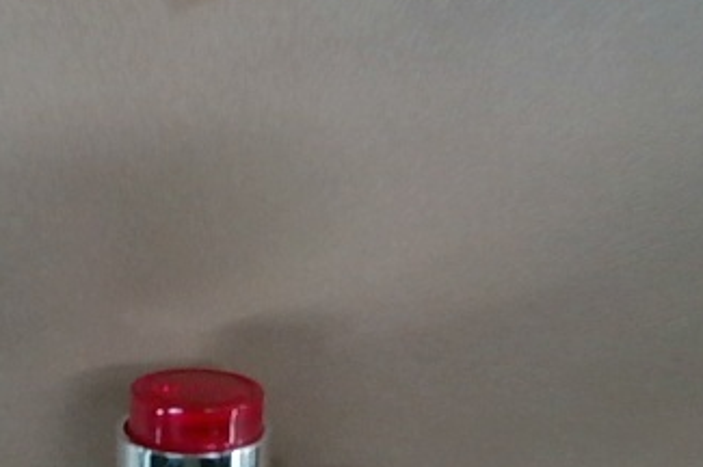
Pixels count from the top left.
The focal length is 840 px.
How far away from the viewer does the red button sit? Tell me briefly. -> Around 14 centimetres.
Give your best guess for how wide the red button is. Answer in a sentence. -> I'd estimate 2 centimetres.
